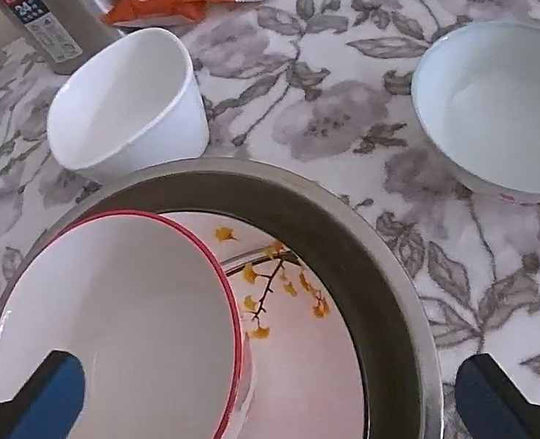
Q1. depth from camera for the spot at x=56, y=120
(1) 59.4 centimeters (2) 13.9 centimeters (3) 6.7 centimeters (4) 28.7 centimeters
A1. 4

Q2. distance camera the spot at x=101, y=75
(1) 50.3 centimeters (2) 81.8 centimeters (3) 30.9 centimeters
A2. 3

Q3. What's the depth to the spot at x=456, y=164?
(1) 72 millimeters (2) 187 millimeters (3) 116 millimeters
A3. 2

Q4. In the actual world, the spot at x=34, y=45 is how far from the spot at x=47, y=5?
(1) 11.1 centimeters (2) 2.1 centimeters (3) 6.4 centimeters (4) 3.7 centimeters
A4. 3

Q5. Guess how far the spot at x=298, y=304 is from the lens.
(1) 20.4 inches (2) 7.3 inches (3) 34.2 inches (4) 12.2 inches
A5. 2

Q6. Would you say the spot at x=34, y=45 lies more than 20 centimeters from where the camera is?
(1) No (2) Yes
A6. 2

